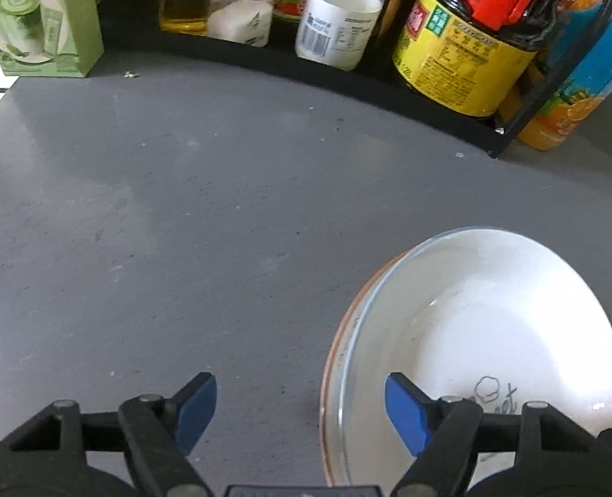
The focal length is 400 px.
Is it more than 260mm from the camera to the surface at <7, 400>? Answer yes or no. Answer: No.
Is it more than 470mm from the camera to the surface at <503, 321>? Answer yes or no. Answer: No.
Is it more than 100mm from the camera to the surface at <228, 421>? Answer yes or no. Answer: Yes.
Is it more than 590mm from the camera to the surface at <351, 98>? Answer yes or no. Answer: No.
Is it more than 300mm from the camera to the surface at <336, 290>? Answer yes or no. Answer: No.
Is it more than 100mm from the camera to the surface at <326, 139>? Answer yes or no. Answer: Yes.
